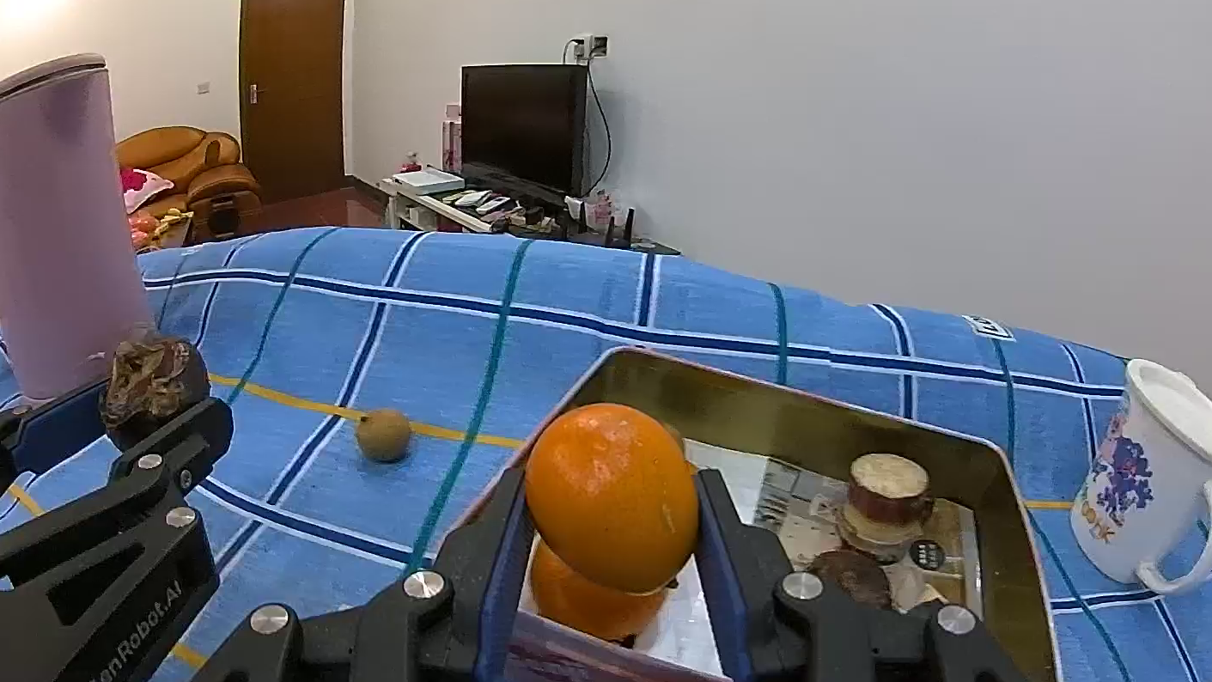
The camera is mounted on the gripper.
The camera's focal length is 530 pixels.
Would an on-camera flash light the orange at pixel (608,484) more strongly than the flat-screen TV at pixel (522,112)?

yes

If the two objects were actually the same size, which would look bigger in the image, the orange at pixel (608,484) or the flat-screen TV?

the orange

